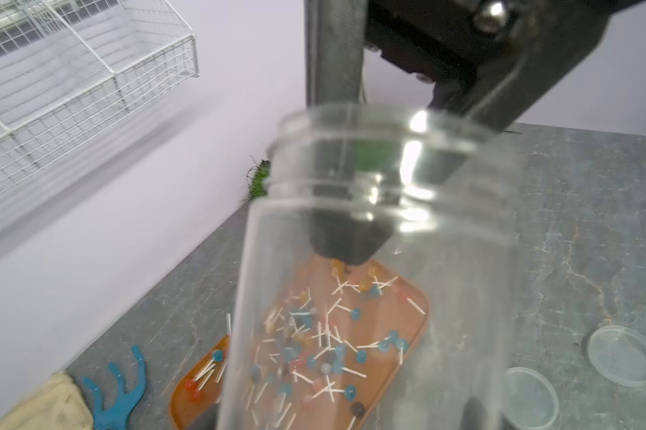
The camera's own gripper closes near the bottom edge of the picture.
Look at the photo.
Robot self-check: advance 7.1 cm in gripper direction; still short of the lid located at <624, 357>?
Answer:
Yes
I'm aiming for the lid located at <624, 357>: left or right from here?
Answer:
right
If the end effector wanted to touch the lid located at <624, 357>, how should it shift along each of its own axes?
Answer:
Right 28.1 cm; down 16.0 cm; forward 17.6 cm
